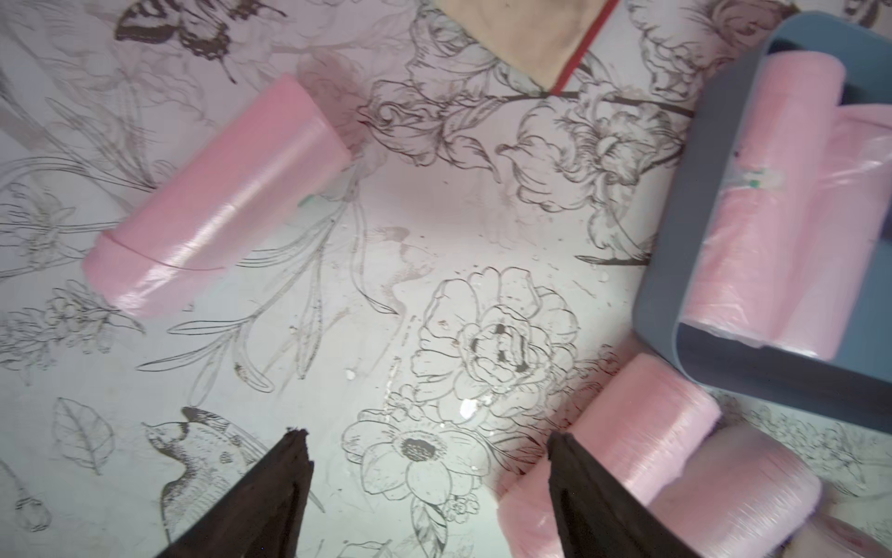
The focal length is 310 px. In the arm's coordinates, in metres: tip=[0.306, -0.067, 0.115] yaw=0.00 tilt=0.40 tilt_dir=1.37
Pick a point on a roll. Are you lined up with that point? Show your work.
Roll: at (652, 415)
Going straight down, the gripper lands at: (418, 344)
Error right in the image ≈ 0.125 m
Error up in the image ≈ -0.029 m
Image right, in the arm's axes = (cos(yaw), sin(yaw)) = (cos(0.00), sin(0.00)) = (1.000, 0.000)
Image up, in the arm's axes = (-sin(yaw), cos(yaw)) = (0.000, 1.000)
Move = error right × image right + error up × image up = 0.125 × (1.000, 0.000) + (-0.029) × (0.000, 1.000) = (0.125, -0.029) m
Goal = tip + move = (0.306, -0.067) + (0.125, -0.029) = (0.431, -0.096) m
Distance to move = √(0.125² + (-0.029)²) = 0.128 m
Lined up (within 0.02 m)? 0.128 ≥ 0.02, so no
